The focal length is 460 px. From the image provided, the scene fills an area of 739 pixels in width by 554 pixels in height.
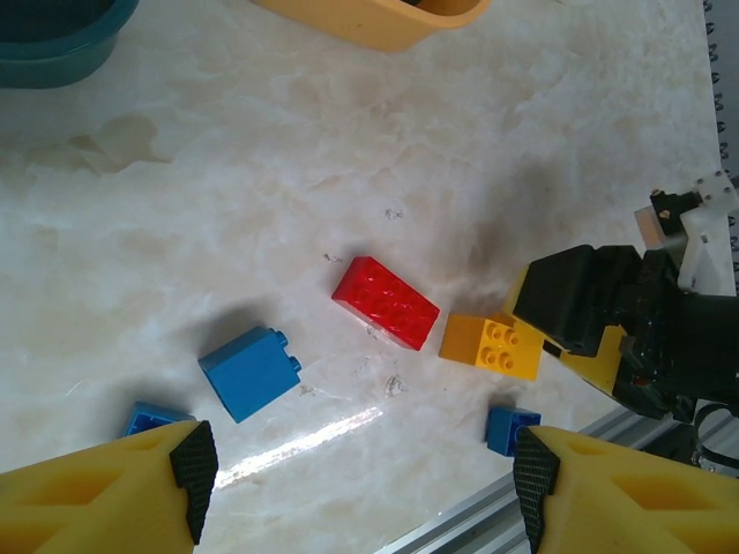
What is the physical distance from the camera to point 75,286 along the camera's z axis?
0.219 meters

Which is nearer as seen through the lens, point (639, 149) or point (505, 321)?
point (505, 321)

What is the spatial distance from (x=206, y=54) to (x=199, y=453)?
0.231m

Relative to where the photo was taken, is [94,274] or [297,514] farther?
[297,514]

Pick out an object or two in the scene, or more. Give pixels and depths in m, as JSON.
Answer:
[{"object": "blue brick", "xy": [249, 368], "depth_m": 0.227}]

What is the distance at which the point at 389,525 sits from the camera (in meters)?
0.302

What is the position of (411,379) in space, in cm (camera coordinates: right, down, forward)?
(3.4, 6.7, 31.0)

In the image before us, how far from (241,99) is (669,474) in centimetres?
25.6

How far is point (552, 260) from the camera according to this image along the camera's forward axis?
0.890 feet

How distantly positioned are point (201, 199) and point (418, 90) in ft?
0.545

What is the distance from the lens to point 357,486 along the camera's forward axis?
29.1 centimetres

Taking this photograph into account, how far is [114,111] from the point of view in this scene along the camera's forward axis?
227 millimetres

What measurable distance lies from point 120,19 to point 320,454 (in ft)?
0.795

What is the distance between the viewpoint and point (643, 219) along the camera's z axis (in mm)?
284

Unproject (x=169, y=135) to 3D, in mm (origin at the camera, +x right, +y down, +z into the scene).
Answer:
(-102, -77, 239)

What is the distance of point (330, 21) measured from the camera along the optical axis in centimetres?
25.7

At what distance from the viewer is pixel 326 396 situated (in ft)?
0.921

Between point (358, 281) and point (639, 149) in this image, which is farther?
point (639, 149)
